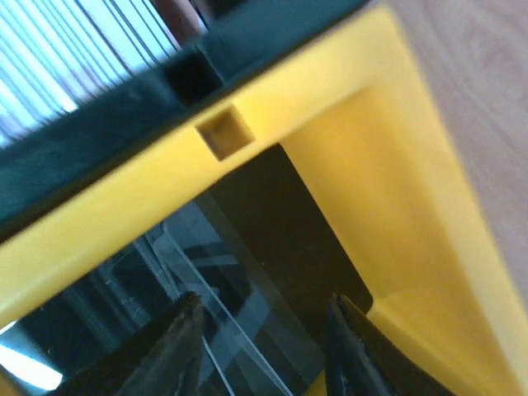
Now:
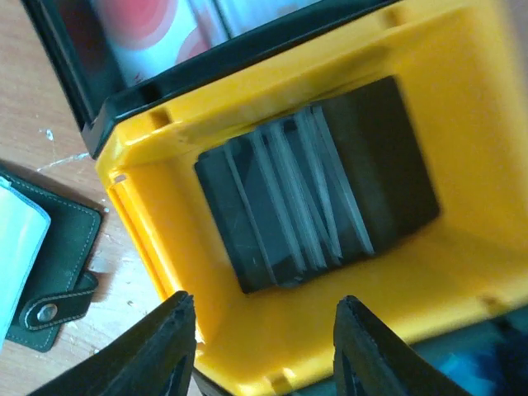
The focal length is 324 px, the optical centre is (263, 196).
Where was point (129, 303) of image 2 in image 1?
out of view
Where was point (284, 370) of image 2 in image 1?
out of view
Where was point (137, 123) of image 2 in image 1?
out of view
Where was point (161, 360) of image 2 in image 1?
on the gripper
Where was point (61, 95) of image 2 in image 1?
out of view
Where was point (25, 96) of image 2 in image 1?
out of view
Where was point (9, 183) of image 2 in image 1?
out of view
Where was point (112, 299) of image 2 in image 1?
out of view
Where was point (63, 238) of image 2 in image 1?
out of view
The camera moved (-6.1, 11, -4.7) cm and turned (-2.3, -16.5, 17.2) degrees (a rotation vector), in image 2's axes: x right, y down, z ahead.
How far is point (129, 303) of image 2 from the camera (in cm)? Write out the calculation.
Same point in image 1: out of view, so can't triangulate
Depth by eye ≈ 21.1 cm
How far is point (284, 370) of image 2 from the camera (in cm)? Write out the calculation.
Same point in image 1: out of view, so can't triangulate
Depth by eye ≈ 13.0 cm
